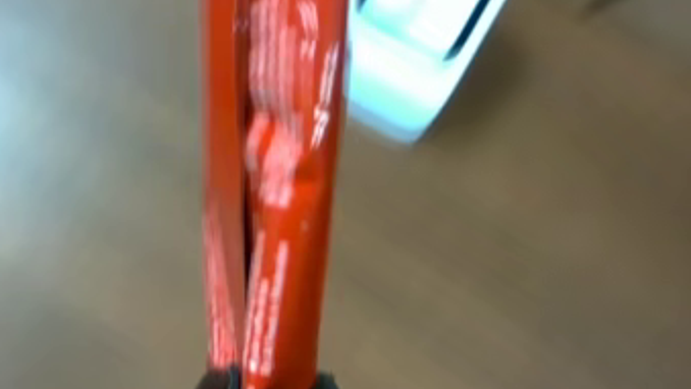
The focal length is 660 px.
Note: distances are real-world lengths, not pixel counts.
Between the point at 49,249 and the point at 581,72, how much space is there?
39.5 centimetres

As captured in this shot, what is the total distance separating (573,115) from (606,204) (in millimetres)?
68

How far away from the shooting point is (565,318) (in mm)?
455

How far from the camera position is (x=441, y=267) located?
0.447 m

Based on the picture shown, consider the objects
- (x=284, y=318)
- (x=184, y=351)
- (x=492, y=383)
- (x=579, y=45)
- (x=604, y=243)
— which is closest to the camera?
(x=284, y=318)

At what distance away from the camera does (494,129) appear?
0.480 metres

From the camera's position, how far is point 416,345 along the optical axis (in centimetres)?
43.1

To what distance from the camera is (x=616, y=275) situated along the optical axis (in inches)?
18.48

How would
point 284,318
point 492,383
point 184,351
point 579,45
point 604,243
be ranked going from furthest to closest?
point 579,45 → point 604,243 → point 492,383 → point 184,351 → point 284,318

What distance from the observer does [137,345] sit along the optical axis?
1.299 feet

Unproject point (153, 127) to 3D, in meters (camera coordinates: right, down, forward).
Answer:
(-0.129, -0.045, 0.432)

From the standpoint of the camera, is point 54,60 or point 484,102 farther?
point 484,102

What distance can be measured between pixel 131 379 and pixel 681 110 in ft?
1.416

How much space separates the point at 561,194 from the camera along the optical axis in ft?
1.566

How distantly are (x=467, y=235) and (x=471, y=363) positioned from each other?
0.083 meters

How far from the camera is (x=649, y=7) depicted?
0.491 m

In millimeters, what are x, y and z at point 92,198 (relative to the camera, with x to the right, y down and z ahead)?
(-163, 3, 412)

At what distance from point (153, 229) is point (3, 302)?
0.330 ft

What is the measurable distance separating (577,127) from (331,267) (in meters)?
0.209

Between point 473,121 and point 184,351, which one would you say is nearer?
point 184,351

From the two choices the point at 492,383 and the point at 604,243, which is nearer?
the point at 492,383

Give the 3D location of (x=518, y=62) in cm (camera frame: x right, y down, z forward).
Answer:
(12.6, -9.8, 49.8)

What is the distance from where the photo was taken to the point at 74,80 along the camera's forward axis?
0.429m
